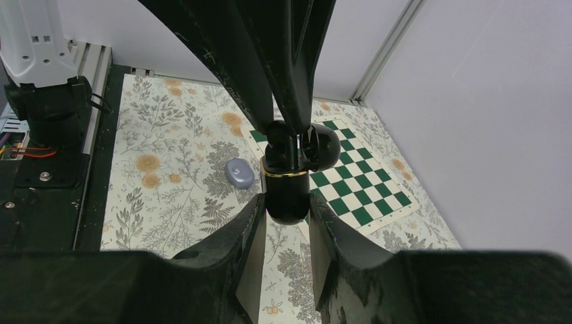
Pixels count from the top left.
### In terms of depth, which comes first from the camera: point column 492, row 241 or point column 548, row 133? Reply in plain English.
In the comparison between point column 492, row 241 and point column 548, row 133, the closer to the camera is point column 548, row 133.

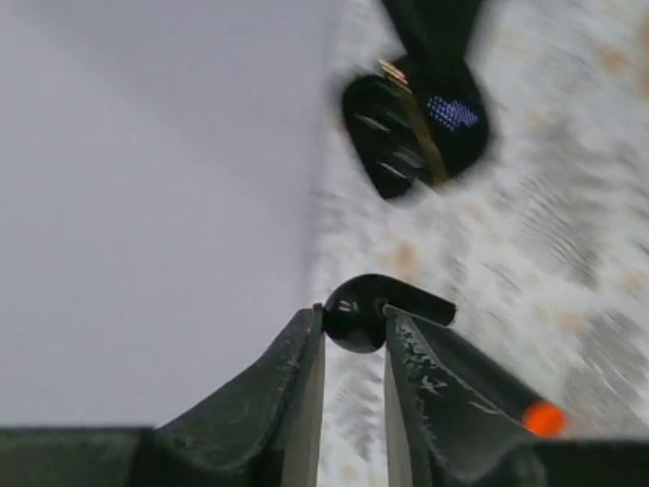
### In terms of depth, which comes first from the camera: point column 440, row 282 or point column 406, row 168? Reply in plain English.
In the comparison between point column 440, row 282 and point column 406, row 168, the closer to the camera is point column 406, row 168.

